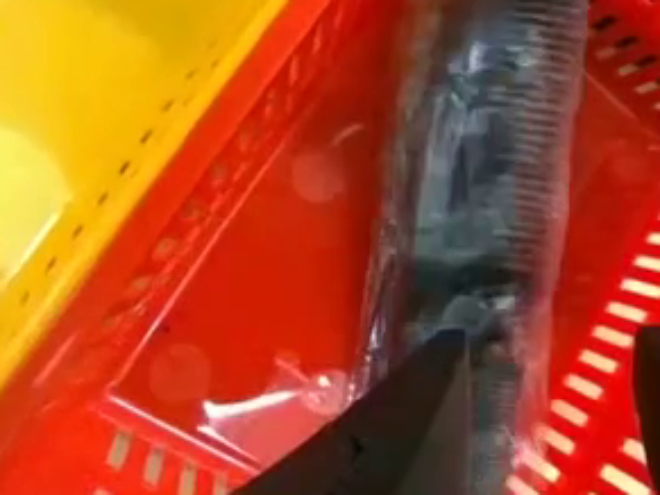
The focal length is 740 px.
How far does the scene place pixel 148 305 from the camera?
0.510 feet

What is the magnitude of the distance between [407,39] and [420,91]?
0.039ft

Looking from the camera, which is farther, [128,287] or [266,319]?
[266,319]

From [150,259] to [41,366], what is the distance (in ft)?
0.07

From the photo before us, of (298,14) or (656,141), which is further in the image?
(656,141)

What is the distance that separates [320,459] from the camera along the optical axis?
0.224 feet

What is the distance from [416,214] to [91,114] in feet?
0.21

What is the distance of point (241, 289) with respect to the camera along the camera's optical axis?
0.16 meters

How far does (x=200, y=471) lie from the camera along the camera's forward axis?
0.526 ft

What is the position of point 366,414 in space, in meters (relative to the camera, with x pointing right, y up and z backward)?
(0.004, -0.017, -0.077)

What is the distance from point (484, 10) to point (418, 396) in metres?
0.10

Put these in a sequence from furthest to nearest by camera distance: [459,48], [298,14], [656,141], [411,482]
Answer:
[656,141] > [459,48] > [298,14] > [411,482]

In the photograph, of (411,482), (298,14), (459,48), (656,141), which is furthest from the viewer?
(656,141)

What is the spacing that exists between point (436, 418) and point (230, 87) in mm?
55

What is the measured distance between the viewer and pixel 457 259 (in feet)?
0.48

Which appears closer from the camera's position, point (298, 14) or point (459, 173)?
point (298, 14)

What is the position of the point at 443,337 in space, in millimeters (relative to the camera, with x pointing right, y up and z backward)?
(16, -12, -101)

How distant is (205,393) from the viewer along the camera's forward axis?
0.16 m

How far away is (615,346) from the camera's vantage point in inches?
6.39

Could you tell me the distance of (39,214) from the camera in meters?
0.15

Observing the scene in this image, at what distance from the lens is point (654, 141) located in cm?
17.4

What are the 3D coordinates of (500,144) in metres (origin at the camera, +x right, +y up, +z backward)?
(0.034, 0.021, -0.145)

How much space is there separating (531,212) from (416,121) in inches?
1.18
